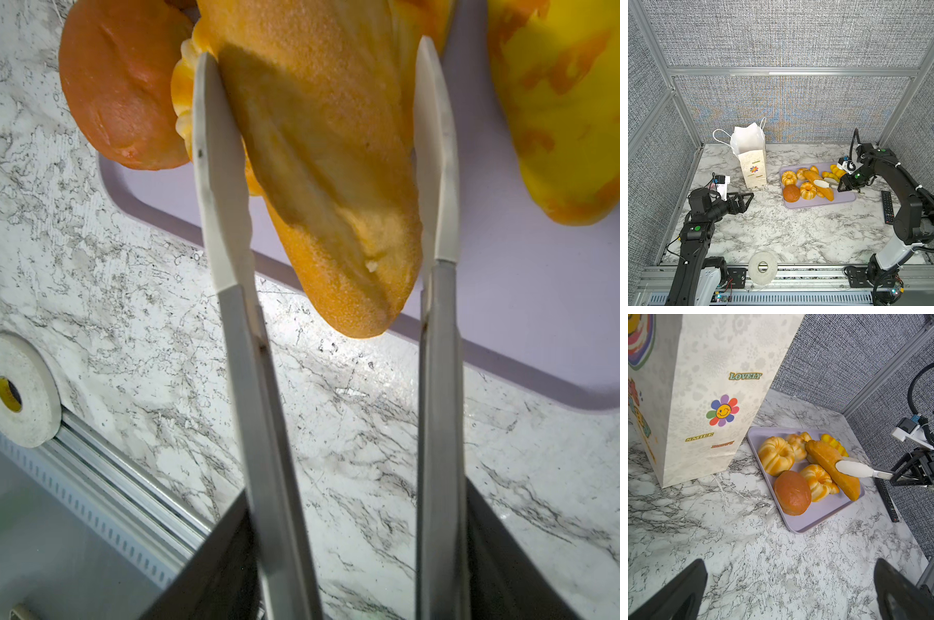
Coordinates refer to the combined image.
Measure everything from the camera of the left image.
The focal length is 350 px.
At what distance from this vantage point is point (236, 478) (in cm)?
32.5

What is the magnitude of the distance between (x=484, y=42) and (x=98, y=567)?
62.0 cm

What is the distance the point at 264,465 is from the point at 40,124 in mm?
360

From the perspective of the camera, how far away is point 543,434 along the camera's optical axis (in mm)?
193

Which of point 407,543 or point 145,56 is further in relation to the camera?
point 407,543

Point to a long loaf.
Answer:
(325, 160)

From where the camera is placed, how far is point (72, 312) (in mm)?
365

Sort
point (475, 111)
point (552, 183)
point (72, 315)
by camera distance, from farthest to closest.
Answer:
point (72, 315) → point (475, 111) → point (552, 183)

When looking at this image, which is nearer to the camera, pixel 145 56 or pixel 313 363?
pixel 145 56

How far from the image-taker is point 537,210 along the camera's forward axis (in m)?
0.163

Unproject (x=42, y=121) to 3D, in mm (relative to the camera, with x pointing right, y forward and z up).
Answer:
(-214, 315, 144)

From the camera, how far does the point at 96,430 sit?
40.1 centimetres

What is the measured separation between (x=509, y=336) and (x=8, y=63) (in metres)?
0.427

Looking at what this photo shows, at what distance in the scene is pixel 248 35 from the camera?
0.109 m

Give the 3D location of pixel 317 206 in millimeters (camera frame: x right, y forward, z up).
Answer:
(3, 124, 34)

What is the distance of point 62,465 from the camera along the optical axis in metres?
0.445

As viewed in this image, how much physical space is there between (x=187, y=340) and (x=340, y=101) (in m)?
0.240

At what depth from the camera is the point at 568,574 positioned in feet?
0.680
